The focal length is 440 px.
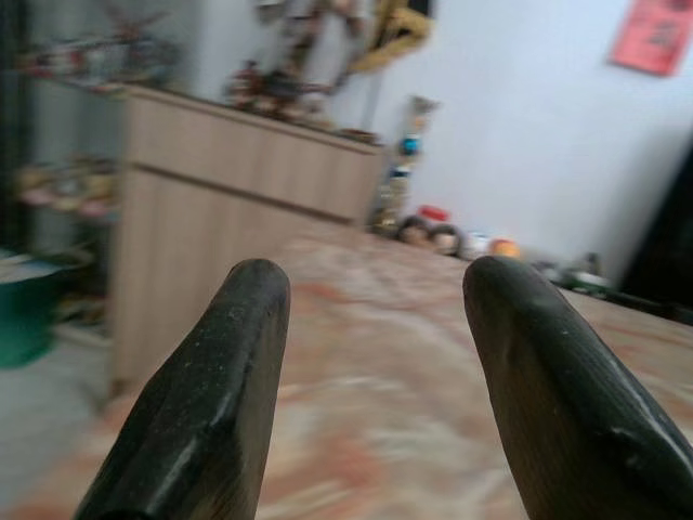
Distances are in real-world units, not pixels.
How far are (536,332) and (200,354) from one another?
2.09 inches

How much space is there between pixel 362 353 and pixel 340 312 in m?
0.090

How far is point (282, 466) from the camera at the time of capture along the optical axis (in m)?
0.286

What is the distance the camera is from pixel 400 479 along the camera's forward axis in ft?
0.988

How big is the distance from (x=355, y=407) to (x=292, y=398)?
0.052 meters

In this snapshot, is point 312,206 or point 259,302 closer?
point 259,302

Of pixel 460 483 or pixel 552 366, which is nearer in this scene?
pixel 552 366

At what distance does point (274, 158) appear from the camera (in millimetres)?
990

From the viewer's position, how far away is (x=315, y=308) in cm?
52.4

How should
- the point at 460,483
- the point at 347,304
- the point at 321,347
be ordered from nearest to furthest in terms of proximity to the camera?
1. the point at 460,483
2. the point at 321,347
3. the point at 347,304

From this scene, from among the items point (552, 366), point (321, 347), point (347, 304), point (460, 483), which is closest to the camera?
point (552, 366)

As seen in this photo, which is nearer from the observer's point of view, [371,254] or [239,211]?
[371,254]

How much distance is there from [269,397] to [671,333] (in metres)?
0.977

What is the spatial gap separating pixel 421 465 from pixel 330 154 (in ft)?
2.485

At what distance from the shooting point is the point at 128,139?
1.026 metres

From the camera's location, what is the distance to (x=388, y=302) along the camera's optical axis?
23.53 inches

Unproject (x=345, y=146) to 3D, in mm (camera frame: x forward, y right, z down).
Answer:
(957, -9, -245)

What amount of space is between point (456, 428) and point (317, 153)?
0.727 metres

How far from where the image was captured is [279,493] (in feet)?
0.873

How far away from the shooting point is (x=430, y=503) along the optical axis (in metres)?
0.287

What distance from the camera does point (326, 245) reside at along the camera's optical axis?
2.585 ft

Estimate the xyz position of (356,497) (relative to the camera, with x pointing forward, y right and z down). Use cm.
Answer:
(27.7, 0.4, 15.0)

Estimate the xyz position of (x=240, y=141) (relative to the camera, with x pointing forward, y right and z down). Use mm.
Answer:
(988, -245, -266)
